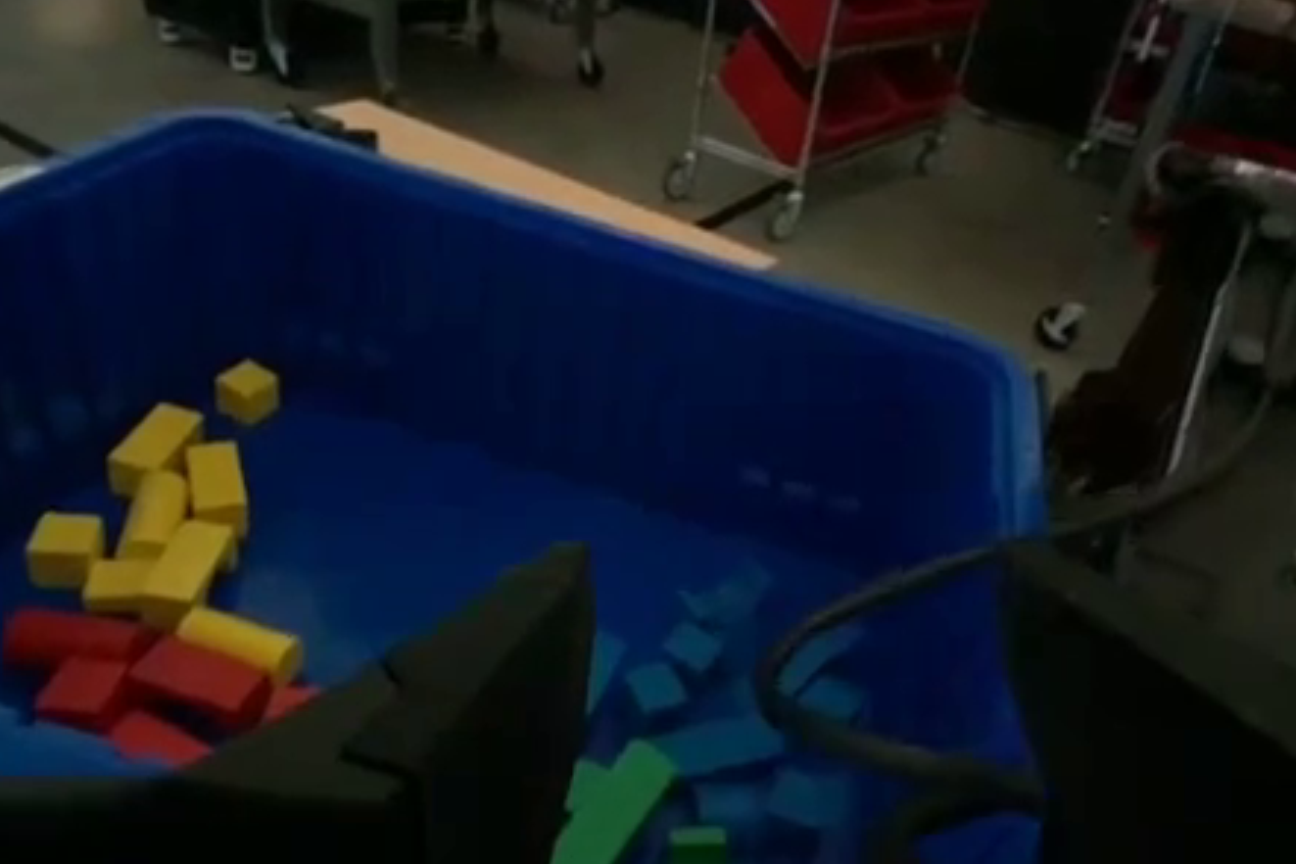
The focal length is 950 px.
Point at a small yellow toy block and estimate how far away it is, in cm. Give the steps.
Position in the image: (72, 539)
Opposite edges: (64, 512), (64, 586)
Size in pixels = 586 - 512 = 74 px
Real size: about 4.2 cm
Depth = focal length * real size / size in pixels = 950 * 4.2 / 74 = 53.9 cm
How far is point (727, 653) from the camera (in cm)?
58.8
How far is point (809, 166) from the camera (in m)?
3.082
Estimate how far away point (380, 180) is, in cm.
61.7
